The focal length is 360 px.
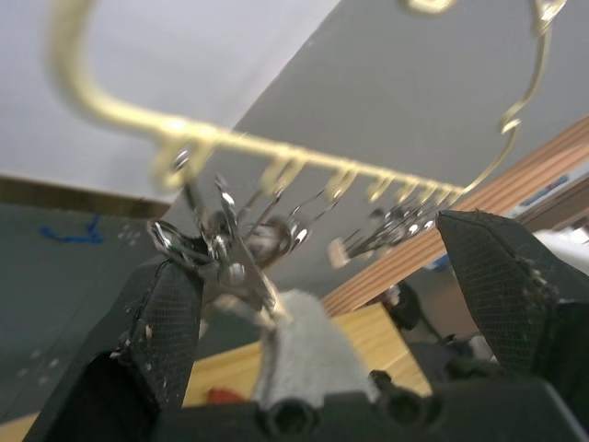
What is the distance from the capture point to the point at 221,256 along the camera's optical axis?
0.324ft

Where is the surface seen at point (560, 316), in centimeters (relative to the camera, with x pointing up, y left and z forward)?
(-1.7, -4.6, 6.2)

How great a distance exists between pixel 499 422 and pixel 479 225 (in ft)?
0.16

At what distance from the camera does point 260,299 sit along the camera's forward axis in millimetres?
96

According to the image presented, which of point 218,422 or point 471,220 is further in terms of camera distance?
point 471,220

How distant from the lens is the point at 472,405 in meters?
0.05

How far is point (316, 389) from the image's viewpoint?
3.19 inches

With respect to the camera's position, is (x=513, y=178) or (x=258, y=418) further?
(x=513, y=178)

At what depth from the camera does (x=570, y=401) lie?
6.3cm

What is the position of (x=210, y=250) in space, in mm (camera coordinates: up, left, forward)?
(-9, 24, 100)

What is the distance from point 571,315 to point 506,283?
0.01m

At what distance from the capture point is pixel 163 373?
71 mm

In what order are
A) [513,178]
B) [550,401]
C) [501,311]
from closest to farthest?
1. [550,401]
2. [501,311]
3. [513,178]

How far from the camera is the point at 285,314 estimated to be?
0.10m

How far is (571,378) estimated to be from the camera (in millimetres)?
63

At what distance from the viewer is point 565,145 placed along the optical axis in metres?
0.49

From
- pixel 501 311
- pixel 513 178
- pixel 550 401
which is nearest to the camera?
pixel 550 401

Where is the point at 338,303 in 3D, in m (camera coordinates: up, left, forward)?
(-0.158, -0.075, 0.678)

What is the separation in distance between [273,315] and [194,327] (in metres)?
0.02

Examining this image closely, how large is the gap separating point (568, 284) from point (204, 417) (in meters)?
0.07

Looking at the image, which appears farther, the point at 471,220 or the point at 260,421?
the point at 471,220

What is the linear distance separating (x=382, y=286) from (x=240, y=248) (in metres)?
0.58
